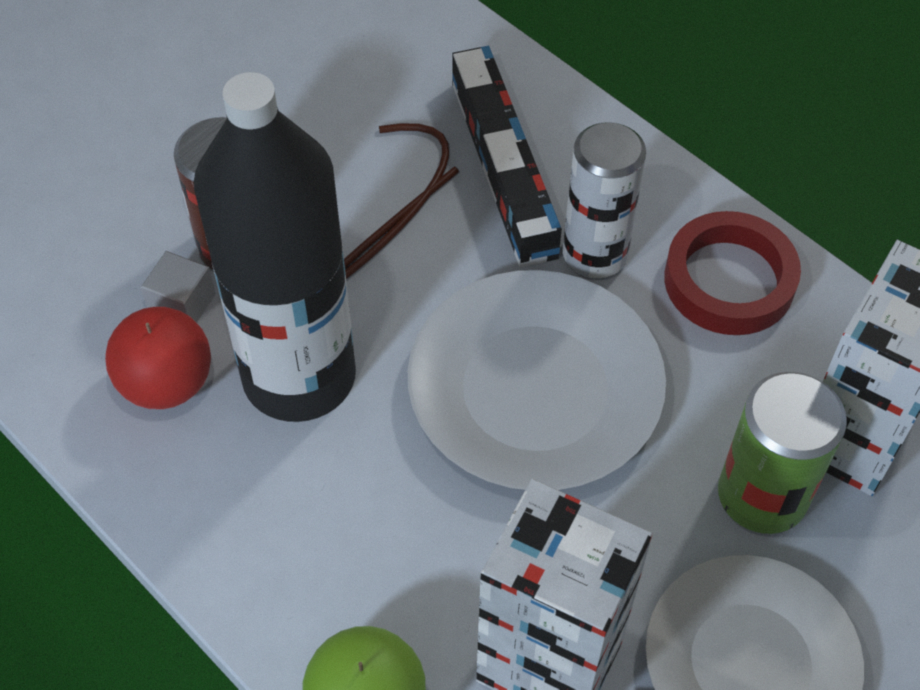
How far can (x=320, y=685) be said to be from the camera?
870 millimetres

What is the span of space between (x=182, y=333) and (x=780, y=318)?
1.511 feet

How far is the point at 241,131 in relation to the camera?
32.18 inches

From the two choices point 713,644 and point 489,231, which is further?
point 489,231

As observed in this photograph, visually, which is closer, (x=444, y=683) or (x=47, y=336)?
(x=444, y=683)

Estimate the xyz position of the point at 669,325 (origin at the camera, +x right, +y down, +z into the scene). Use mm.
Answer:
(165, -15, 1096)

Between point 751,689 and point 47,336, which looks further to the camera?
point 47,336

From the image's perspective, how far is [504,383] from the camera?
1.061 m

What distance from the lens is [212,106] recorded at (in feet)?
3.995

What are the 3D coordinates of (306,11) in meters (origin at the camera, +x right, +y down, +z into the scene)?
(-0.141, -0.307, 1.281)

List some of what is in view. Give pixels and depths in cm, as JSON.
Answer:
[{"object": "box", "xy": [878, 372], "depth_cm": 90.4}, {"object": "cube", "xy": [179, 285], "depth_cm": 106.7}]

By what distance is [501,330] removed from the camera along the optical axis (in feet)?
3.566

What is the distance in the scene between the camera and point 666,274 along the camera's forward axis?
110.7 centimetres

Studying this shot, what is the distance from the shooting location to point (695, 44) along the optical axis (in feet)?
8.100

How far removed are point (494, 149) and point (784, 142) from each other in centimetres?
132.8

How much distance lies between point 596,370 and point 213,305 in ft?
1.005

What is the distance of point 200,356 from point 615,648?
0.364 meters

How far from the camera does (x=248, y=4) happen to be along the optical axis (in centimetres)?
128.6
